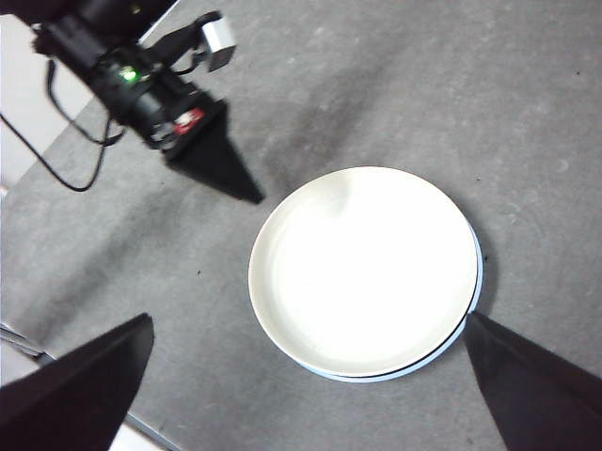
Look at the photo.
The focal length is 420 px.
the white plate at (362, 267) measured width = 20.5 centimeters
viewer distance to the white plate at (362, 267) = 40.2 centimeters
